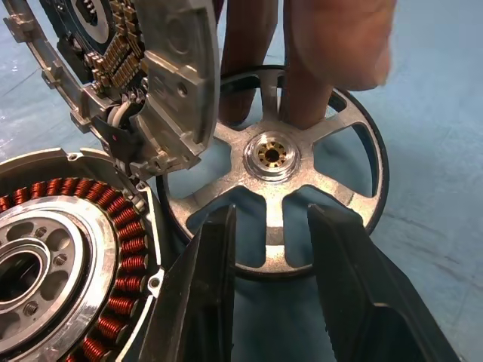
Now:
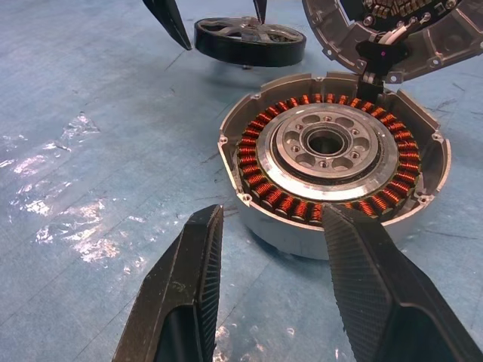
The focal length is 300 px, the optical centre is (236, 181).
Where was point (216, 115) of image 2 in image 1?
hidden
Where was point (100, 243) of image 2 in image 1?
out of view
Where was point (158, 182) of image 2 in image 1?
out of view
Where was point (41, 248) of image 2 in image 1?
out of view
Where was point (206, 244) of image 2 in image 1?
on the gripper
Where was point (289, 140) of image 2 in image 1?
out of view
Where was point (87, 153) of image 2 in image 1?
out of view
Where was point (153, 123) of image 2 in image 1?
out of view
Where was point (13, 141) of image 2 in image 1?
out of view
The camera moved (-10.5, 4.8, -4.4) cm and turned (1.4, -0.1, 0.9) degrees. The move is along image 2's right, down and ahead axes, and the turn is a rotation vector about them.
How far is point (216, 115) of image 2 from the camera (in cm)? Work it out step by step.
In image 1: hidden, so can't triangulate
Estimated depth ≈ 19.8 cm
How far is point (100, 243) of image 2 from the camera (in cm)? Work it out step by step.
In image 1: out of view, so can't triangulate
Estimated depth ≈ 14.7 cm
